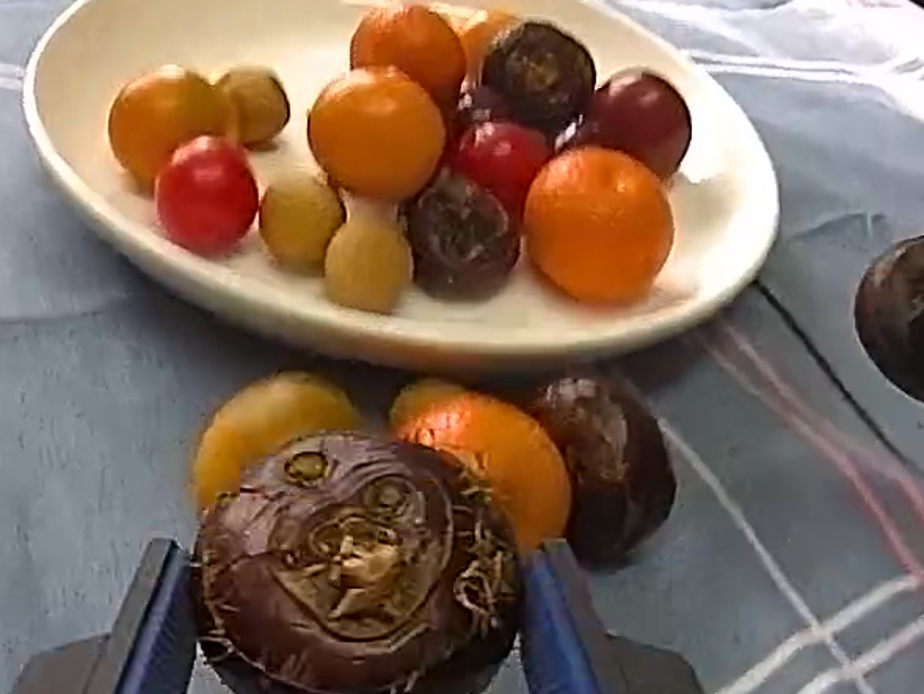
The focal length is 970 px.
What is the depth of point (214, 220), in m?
0.270
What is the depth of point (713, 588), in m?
0.222
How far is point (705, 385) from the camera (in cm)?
27.7
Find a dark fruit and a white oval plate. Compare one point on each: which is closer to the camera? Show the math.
Dark fruit: pixel (611, 462), depth ≈ 20.7 cm
White oval plate: pixel (116, 38), depth ≈ 34.1 cm
Depths: 20.7 < 34.1
Answer: dark fruit
